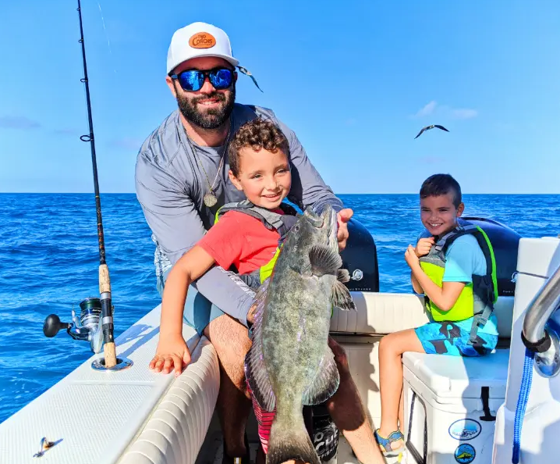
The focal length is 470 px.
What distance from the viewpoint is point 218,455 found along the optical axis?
3361 mm

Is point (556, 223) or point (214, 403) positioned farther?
point (556, 223)

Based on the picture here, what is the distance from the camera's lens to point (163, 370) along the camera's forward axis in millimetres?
2437

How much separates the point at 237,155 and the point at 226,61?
89 centimetres

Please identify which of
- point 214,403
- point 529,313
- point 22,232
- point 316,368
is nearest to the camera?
point 529,313

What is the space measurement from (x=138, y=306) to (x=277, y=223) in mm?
8788

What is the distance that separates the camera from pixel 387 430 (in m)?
3.33

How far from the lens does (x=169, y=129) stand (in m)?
3.64

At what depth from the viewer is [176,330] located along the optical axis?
2.66 metres

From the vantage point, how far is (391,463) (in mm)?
3230

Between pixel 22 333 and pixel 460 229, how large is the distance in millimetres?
8305

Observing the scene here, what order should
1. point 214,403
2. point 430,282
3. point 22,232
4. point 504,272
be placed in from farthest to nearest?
1. point 22,232
2. point 504,272
3. point 430,282
4. point 214,403

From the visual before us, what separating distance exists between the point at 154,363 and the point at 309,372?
0.87 meters

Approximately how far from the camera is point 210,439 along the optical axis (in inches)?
135

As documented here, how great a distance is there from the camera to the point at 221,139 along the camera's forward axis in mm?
3611

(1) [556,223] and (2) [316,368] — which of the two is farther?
(1) [556,223]

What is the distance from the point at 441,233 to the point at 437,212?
174mm

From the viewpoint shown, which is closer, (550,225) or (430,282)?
(430,282)

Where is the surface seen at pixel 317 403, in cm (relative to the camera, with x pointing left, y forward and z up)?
(-17, 214, -78)

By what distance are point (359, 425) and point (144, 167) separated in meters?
2.28

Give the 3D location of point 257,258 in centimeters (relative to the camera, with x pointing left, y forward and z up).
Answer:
(14, 298, -17)

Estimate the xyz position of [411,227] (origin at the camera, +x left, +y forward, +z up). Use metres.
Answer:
(-5.86, 20.99, 0.19)

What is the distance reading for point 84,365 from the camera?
8.48 ft
